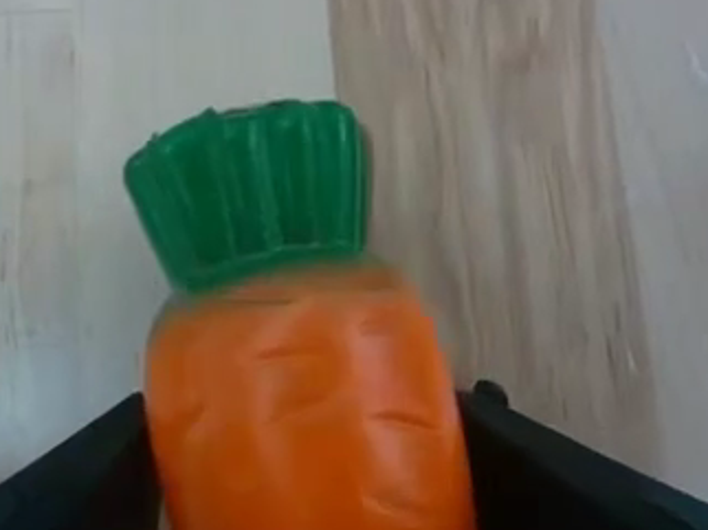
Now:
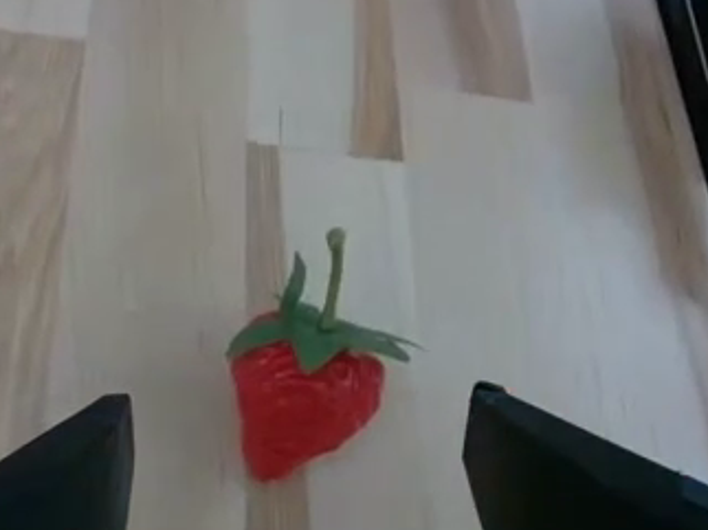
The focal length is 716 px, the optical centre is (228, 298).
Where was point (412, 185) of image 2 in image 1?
out of view
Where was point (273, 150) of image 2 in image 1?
out of view
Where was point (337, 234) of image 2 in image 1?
out of view
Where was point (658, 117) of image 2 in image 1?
out of view
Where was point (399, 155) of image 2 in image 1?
out of view
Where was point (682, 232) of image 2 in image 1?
out of view
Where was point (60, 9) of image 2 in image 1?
out of view
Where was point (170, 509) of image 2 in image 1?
out of view
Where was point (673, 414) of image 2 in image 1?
out of view
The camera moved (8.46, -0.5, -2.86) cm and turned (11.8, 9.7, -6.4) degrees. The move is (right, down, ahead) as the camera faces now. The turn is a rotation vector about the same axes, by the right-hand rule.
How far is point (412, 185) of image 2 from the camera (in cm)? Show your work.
In image 1: out of view, so can't triangulate
Estimated depth ~ 19.4 cm
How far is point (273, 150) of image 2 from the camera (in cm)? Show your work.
In image 1: out of view, so can't triangulate
Estimated depth ~ 18.9 cm
